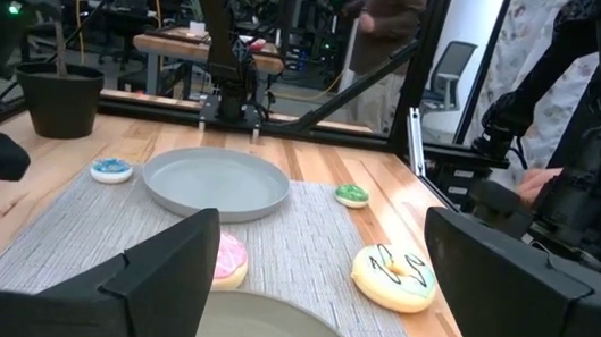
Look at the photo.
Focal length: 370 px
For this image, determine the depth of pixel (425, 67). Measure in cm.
About 73.5 centimeters

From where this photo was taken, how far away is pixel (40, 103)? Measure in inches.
About 20.9 inches

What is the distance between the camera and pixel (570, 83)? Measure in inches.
About 76.6 inches

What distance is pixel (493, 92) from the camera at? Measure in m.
About 2.613 meters

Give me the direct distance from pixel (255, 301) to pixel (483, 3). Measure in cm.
About 368.0 centimeters

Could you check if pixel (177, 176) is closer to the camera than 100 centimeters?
Yes

